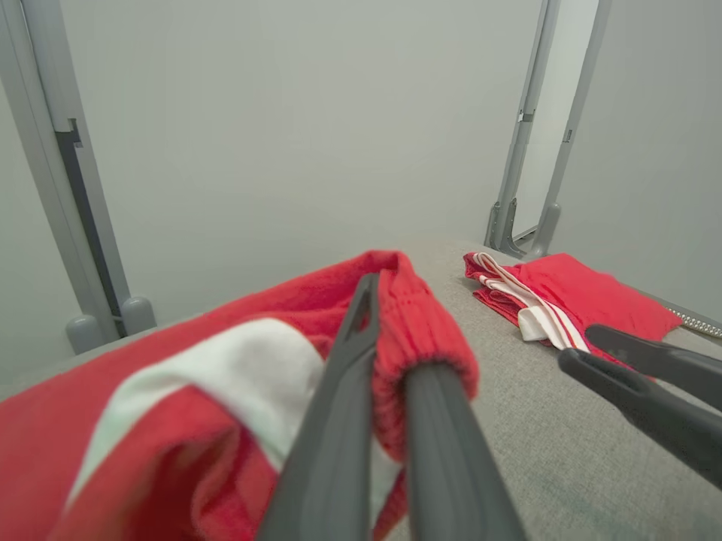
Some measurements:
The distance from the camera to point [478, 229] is 112.5cm.
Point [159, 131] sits 51.5cm from the camera.
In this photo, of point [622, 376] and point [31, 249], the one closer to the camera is point [622, 376].
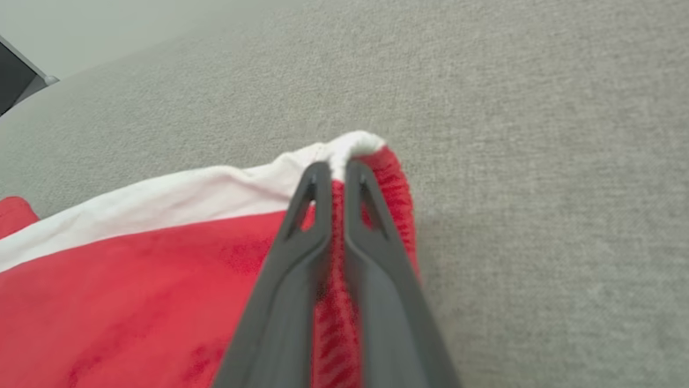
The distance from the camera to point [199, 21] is 73.7cm.
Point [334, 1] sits 30.5cm from the camera.
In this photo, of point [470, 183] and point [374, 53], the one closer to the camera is point [470, 183].
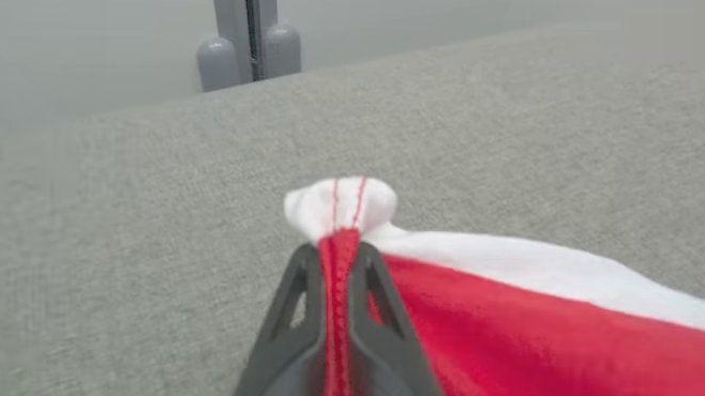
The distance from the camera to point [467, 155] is 22.2cm.
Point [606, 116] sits 24.8cm from the camera.
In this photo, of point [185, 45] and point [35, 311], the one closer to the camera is point [35, 311].
